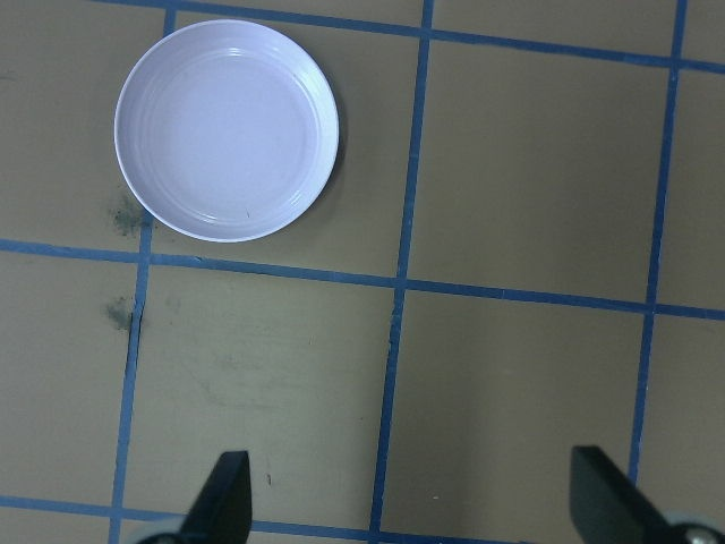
1. What's the depth of point (680, 54) in this frame? No need to be exact. Reply in plain English.
Roughly 50 cm.
2. is the camera less than 100 cm away from point (553, 415)
Reply YES or NO.
YES
3. Compute the depth of point (188, 164) in camera coordinates. No need to be exact. Reply in plain English.
Maybe 48 cm.
4. Please report the distance between the lens and point (165, 118). No need to be exact. Reply in plain English.
The camera is 48 cm from point (165, 118).
5. Using depth, how far is point (165, 118) from point (188, 164)? No need to be exact. Reply in plain English.
5 cm or so.
6. Tell me if point (65, 102) is beyond 20 cm from the camera. Reply YES or NO.
YES
